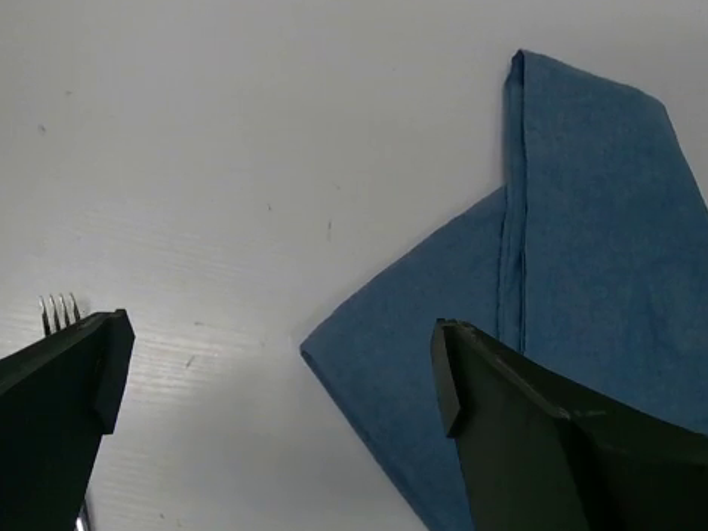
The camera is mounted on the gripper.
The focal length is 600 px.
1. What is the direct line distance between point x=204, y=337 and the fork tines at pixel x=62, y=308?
9.6 cm.
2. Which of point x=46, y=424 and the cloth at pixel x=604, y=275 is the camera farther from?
The cloth at pixel x=604, y=275.
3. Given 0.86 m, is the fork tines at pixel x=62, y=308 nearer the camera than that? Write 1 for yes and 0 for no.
1
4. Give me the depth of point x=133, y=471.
36.7 cm.
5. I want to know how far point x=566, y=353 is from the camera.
43.4 cm.
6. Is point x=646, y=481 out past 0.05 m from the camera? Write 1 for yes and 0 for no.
1
